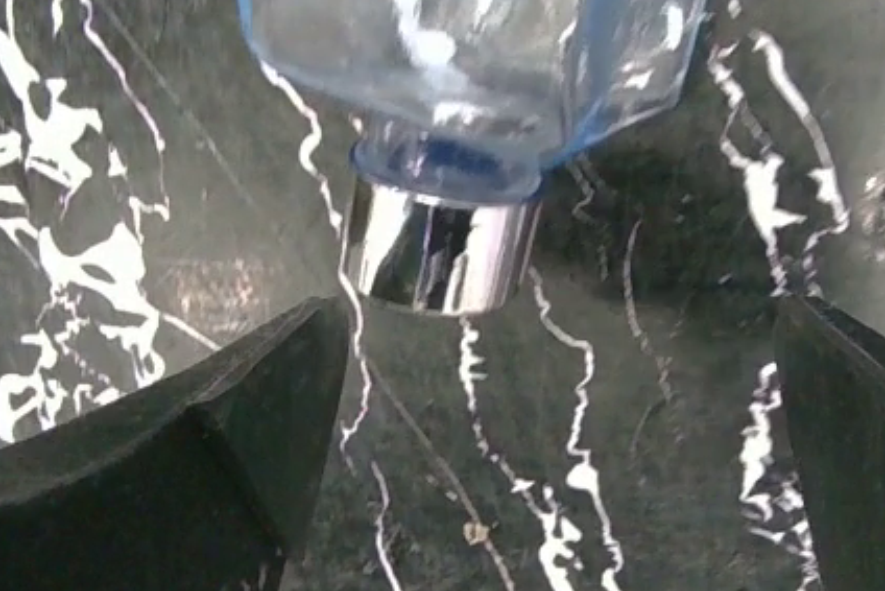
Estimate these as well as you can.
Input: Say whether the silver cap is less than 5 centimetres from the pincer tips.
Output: yes
